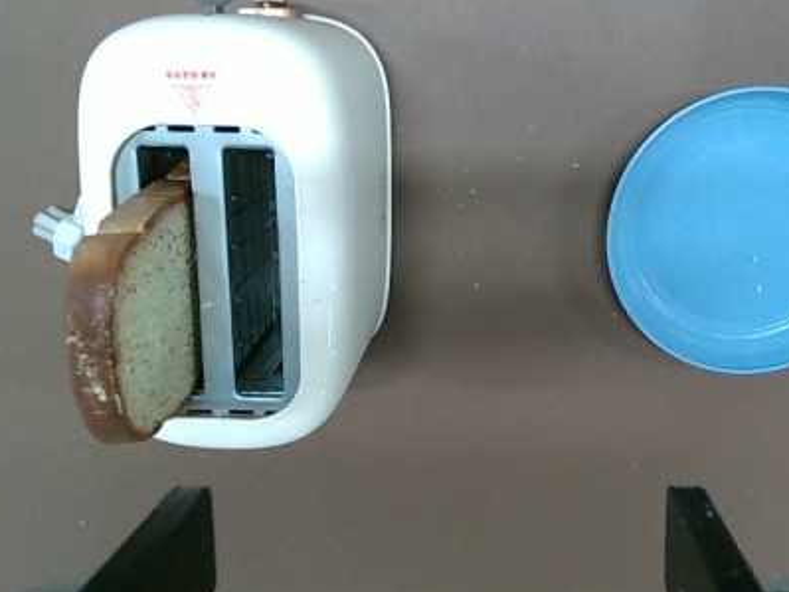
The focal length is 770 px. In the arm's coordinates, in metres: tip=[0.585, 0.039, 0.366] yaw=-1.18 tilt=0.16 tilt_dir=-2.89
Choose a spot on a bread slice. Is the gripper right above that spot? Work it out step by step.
Bread slice: at (131, 284)
Spot straight below the gripper: (487, 169)
Gap right in the image: about -0.145 m
Gap up in the image: about -0.004 m
Image right, in the arm's axes = (cos(yaw), sin(yaw)) = (cos(-1.18), sin(-1.18)) = (0.381, -0.925)
Image up, in the arm's axes = (-sin(yaw), cos(yaw)) = (0.925, 0.381)
Move = gap right * image right + gap up * image up = -0.145 * (0.381, -0.925) + (-0.004) * (0.925, 0.381) = (-0.059, 0.133) m
Target = tip + move = (0.585, 0.039) + (-0.059, 0.133) = (0.526, 0.172) m
Distance to move = sqrt((-0.059)^2 + 0.133^2) = 0.145 m
Lined up (within 0.02 m)? 0.145 >= 0.02, so no
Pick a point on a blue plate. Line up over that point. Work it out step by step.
Blue plate: at (754, 218)
Spot straight below the gripper: (487, 169)
Gap right in the image: about 0.183 m
Gap up in the image: about -0.036 m
Image right, in the arm's axes = (cos(yaw), sin(yaw)) = (cos(-1.18), sin(-1.18)) = (0.381, -0.925)
Image up, in the arm's axes = (-sin(yaw), cos(yaw)) = (0.925, 0.381)
Move = gap right * image right + gap up * image up = 0.183 * (0.381, -0.925) + (-0.036) * (0.925, 0.381) = (0.036, -0.183) m
Target = tip + move = (0.585, 0.039) + (0.036, -0.183) = (0.621, -0.144) m
Distance to move = sqrt(0.036^2 + (-0.183)^2) = 0.187 m
Lined up already (within 0.02 m)? 0.187 >= 0.02, so no
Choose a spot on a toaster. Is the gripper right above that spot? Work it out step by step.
Toaster: at (267, 96)
Spot straight below the gripper: (487, 169)
Gap right in the image: about -0.097 m
Gap up in the image: about 0.068 m
Image right, in the arm's axes = (cos(yaw), sin(yaw)) = (cos(-1.18), sin(-1.18)) = (0.381, -0.925)
Image up, in the arm's axes = (-sin(yaw), cos(yaw)) = (0.925, 0.381)
Move = gap right * image right + gap up * image up = -0.097 * (0.381, -0.925) + 0.068 * (0.925, 0.381) = (0.026, 0.116) m
Target = tip + move = (0.585, 0.039) + (0.026, 0.116) = (0.611, 0.155) m
Distance to move = sqrt(0.026^2 + 0.116^2) = 0.119 m
Lined up (within 0.02 m)? 0.119 >= 0.02, so no
